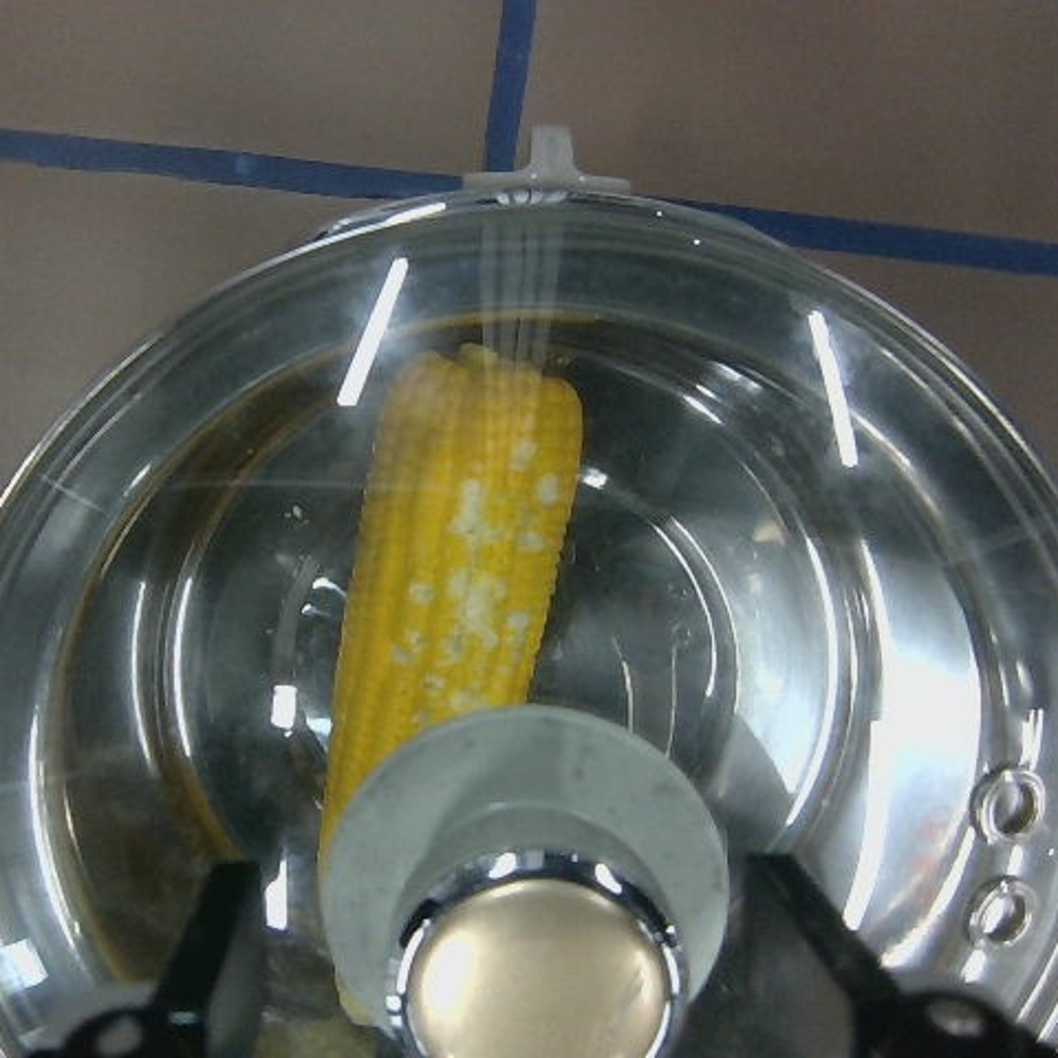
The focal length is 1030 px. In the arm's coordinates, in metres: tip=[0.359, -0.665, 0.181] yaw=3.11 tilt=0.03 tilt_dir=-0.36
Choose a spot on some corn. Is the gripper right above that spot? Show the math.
Corn: at (470, 490)
Where the gripper would land: (498, 897)
Gap right in the picture ≈ -0.002 m
Gap up in the picture ≈ 0.059 m
Picture right, in the arm's axes = (cos(yaw), sin(yaw)) = (cos(3.11), sin(3.11)) = (-1.000, 0.032)
Picture up, in the arm's axes = (-sin(yaw), cos(yaw)) = (-0.032, -1.000)
Move = gap right · picture right + gap up · picture up = -0.002 · (-1.000, 0.032) + 0.059 · (-0.032, -1.000) = (0.000, -0.059) m
Goal = tip + move = (0.359, -0.665) + (0.000, -0.059) = (0.359, -0.724) m
Length of the move = √(0.000² + (-0.059)²) = 0.059 m
Lined up (within 0.02 m)? 0.059 ≥ 0.02, so no
